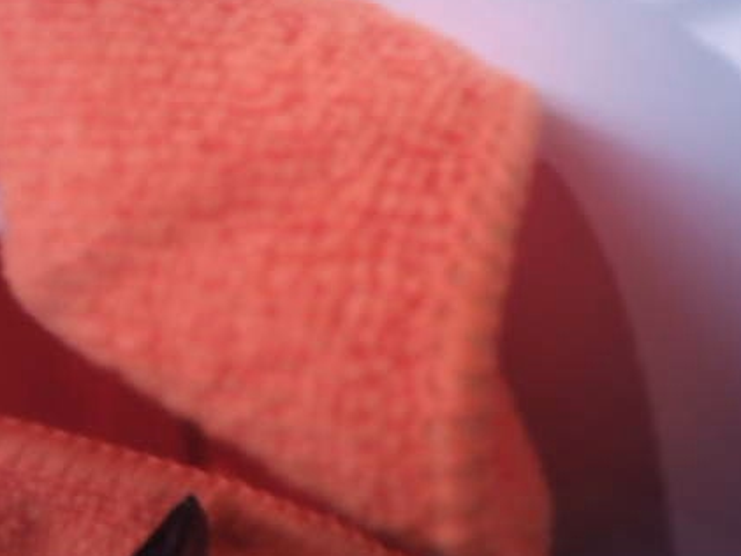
| gripper-frame offset to the cloth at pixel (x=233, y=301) | left: 0.7 cm, up: 3.2 cm and back: 0.0 cm |
